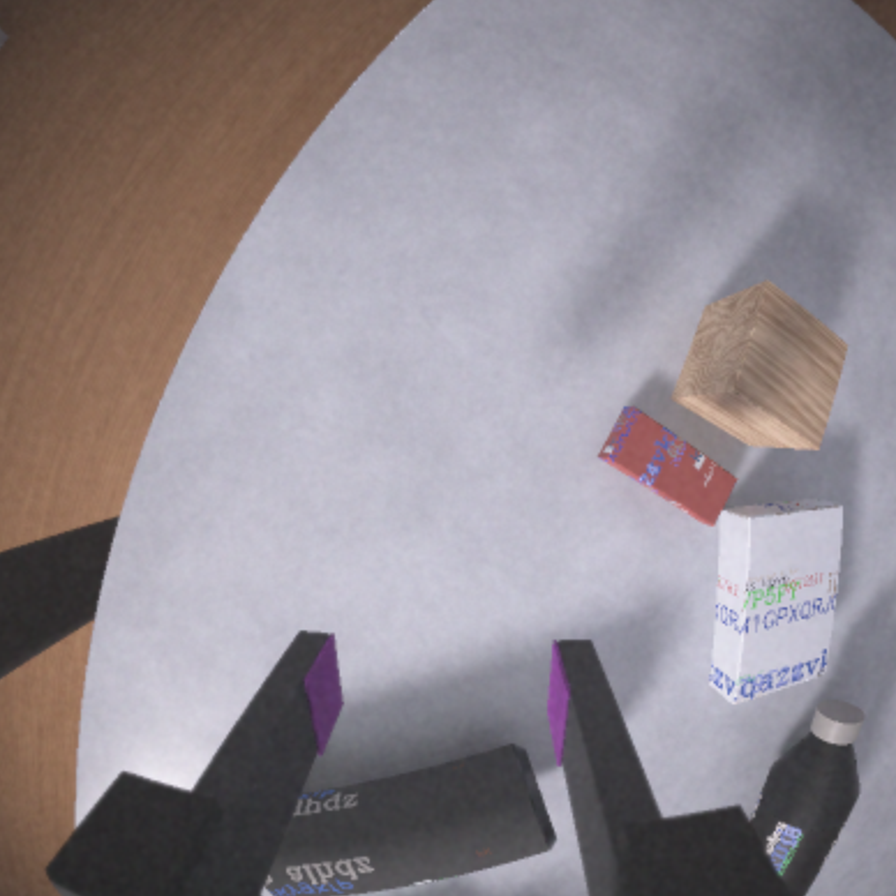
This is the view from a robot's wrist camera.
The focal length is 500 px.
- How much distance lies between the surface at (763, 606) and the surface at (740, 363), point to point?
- 4.3 inches.
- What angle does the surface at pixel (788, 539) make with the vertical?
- 90 degrees.
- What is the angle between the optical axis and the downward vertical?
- 3 degrees.
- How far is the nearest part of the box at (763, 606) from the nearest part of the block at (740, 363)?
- 1.1 inches.
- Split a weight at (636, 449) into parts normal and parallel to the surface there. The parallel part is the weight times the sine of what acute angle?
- 0 degrees.
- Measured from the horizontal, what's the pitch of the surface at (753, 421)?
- 89 degrees.
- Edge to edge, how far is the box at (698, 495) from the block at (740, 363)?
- 0.6 inches.
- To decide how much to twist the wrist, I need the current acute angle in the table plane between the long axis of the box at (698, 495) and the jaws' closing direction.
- 28 degrees.
